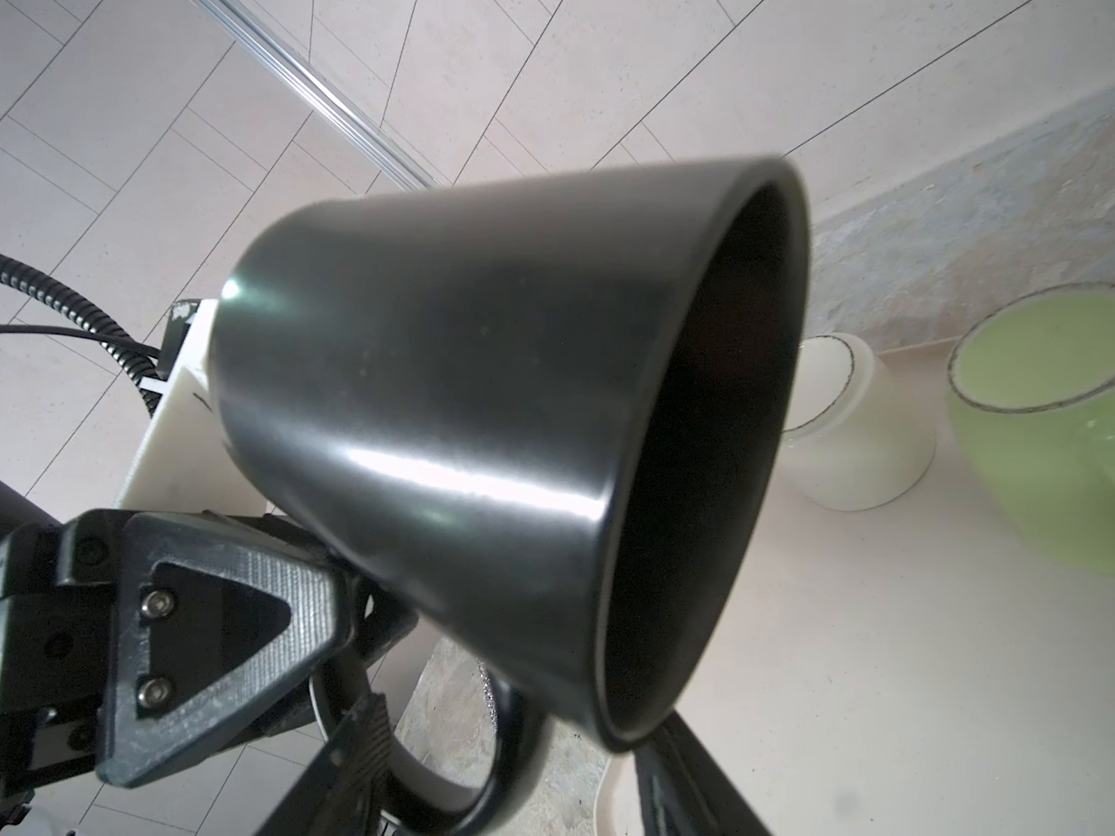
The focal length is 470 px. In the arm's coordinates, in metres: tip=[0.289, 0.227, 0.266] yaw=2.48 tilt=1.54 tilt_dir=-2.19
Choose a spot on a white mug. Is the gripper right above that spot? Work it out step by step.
White mug: at (855, 434)
Going straight down, the gripper lands: below the picture
Error right in the picture ~ 0.102 m
Error up in the picture ~ 0.180 m
Picture right, in the arm's axes = (cos(yaw), sin(yaw)) = (cos(2.48), sin(2.48)) = (-0.789, 0.614)
Picture up, in the arm's axes = (-sin(yaw), cos(yaw)) = (-0.614, -0.789)
Move = error right * picture right + error up * picture up = 0.102 * (-0.789, 0.614) + 0.180 * (-0.614, -0.789) = (-0.191, -0.079) m
Goal = tip + move = (0.289, 0.227) + (-0.191, -0.079) = (0.098, 0.148) m
Distance to move = sqrt((-0.191)**2 + (-0.079)**2) = 0.207 m
Lined up (within 0.02 m)? 0.207 >= 0.02, so no
